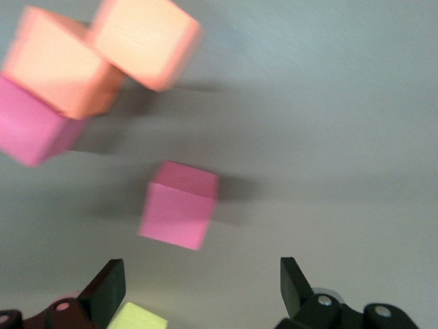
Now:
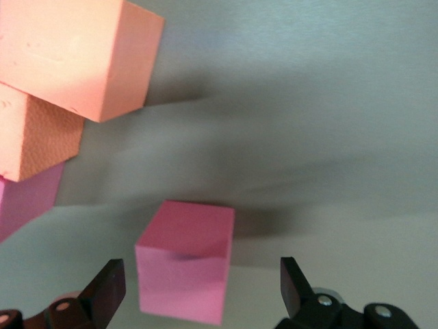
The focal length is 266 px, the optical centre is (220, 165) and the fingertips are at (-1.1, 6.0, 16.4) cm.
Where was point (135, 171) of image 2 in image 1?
[148, 134]
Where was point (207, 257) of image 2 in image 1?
[200, 196]
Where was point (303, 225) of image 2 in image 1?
[270, 194]
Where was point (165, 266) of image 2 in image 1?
[168, 200]
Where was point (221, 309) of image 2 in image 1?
[200, 239]
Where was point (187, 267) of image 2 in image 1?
[184, 203]
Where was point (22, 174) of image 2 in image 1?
[79, 114]
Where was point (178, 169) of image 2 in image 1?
[182, 139]
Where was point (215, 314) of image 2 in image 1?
[195, 243]
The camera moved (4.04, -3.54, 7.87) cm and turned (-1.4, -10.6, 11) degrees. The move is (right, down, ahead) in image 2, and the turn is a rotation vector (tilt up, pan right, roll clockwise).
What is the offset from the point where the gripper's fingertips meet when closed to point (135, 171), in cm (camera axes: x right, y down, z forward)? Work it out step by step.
In image 1: (148, 134)
Lens distortion: small
Corrected for the turn = (148, 134) rotated by (1.4, 10.6, -11) degrees = (193, 138)
Shift in x = 193 - 135 = 58 px
Pixels from centre = 193 - 220 = -27 px
Depth = (focal length · move right - pixels from centre · move ahead) / shift = (266 · 4.04 - (-27) · 7.87) / 58 = (1074.64 - (-212.49)) / 58 = 1287.13 / 58 = 22.2 cm
Right of the camera = (x - centre x) · depth / focal length = (135 - 220) · 22.2 / 266 = -7.1 cm
Down from the camera = (y - centre y) · depth / focal length = (171 - 165) · 22.2 / 266 = 0.5 cm
From the fingertips = (right, down, depth) - fingertips = (-7.1, 0.5, 22.2) - (-1.1, 6.0, 16.4) = (-6.0, -5.5, 5.8) cm
Is that point where the fingertips would close? no
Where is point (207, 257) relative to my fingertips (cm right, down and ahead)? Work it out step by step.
In image 1: (200, 196)
Lens distortion: small
Corrected for the turn = (200, 196) rotated by (1.4, 10.6, -11) degrees = (255, 188)
Shift in y = 188 - 257 = -69 px
Pixels from centre = 188 - 165 = 23 px
Depth = (focal length · move down - pixels from centre · move ahead) / shift = (266 · (-3.54) - 23 · 7.87) / (-69) = (-941.64 - 181.01) / (-69) = -1122.65 / (-69) = 16.3 cm
Right of the camera = (x - centre x) · depth / focal length = (207 - 220) · 16.3 / 266 = -0.8 cm
Down from the camera = (y - centre y) · depth / focal length = (257 - 165) · 16.3 / 266 = 5.6 cm
From the fingertips = (right, down, depth) - fingertips = (-0.8, 5.6, 16.3) - (-1.1, 6.0, 16.4) = (0.3, -0.4, -0.1) cm
Is that point where the fingertips would close? yes
